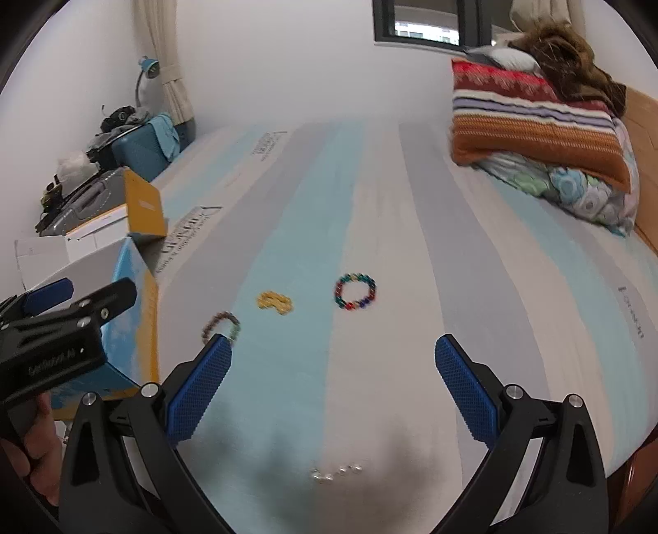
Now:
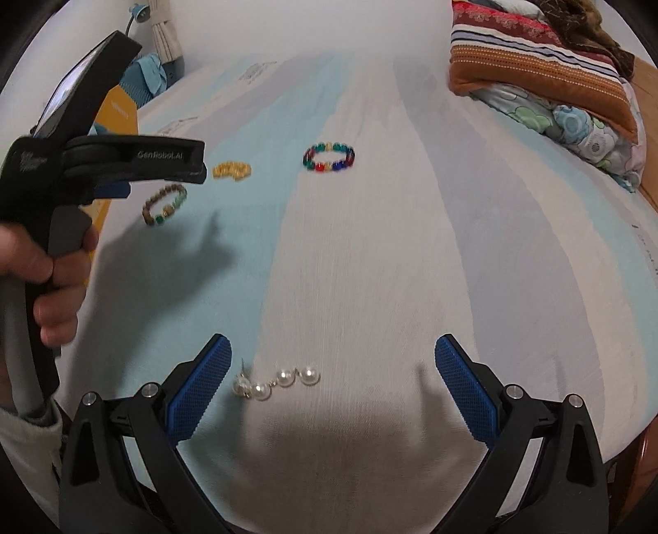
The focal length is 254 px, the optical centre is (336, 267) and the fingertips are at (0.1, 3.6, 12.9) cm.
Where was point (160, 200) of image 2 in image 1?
[215, 328]
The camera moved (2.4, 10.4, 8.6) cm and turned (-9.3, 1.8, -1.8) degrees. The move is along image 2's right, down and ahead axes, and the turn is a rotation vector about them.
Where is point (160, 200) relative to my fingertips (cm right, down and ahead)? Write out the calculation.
Match in image 1: (215, 328)
Lens distortion: too large to triangulate
Estimated depth ~ 23.7 cm
Right of the camera ~ -20.6 cm
Down from the camera ~ -7.9 cm
From the fingertips = (right, down, depth) - fingertips = (-20.6, -7.9, 23.7) - (0.1, 3.6, 12.9) = (-20.7, -11.5, 10.8) cm
Would closing now pinch that exact spot? no
